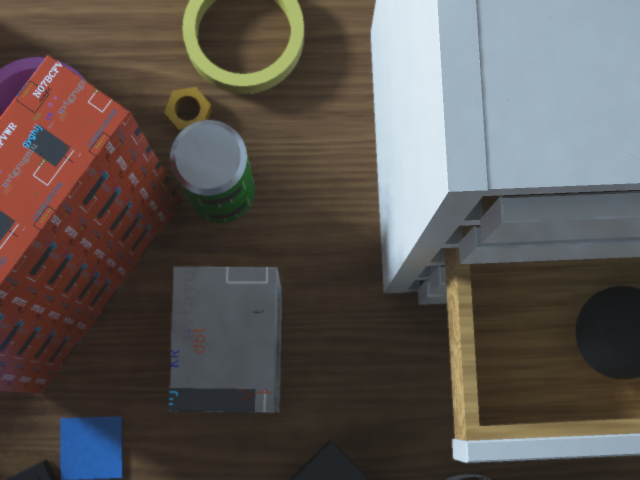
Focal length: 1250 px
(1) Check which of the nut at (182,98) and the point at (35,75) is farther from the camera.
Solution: the nut at (182,98)
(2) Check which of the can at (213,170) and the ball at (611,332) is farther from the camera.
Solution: the can
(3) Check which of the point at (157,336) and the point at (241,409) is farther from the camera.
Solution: the point at (157,336)
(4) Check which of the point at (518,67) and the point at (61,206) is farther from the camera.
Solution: the point at (61,206)
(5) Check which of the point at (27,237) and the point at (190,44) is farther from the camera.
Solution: the point at (190,44)
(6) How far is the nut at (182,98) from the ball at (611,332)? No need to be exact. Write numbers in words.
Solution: forty-one centimetres
